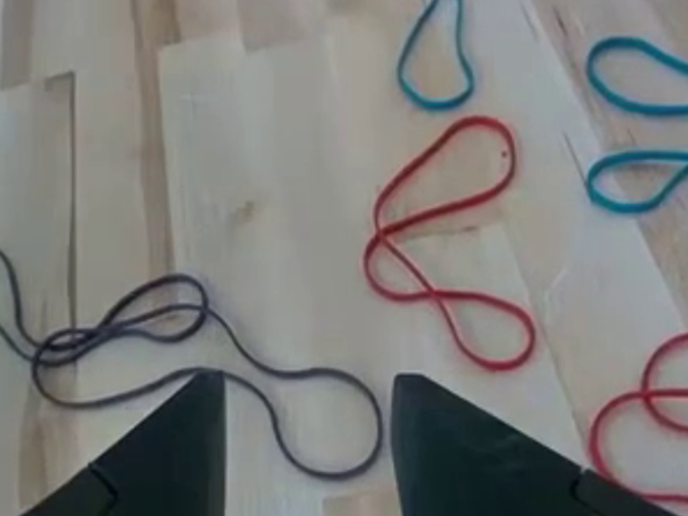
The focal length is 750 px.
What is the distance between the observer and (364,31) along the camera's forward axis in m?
0.360

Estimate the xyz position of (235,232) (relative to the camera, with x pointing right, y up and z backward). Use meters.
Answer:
(-0.046, 0.011, -0.310)

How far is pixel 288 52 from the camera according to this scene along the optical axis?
0.360 m

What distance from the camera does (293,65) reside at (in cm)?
35.4

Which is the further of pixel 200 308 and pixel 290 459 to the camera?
pixel 200 308

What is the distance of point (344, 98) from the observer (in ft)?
1.117

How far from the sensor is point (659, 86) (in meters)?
0.325

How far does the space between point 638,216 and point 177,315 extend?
178 mm

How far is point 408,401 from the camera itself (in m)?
0.100

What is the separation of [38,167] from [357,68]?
15.7 centimetres

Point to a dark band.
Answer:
(144, 336)

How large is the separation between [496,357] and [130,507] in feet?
0.724

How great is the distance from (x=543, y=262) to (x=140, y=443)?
0.232 metres

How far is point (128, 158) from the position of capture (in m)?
0.337

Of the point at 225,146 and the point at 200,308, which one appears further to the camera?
the point at 225,146

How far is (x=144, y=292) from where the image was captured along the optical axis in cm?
30.0

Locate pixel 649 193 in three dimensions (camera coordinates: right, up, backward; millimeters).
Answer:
(113, 24, -300)

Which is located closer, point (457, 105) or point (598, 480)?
point (598, 480)
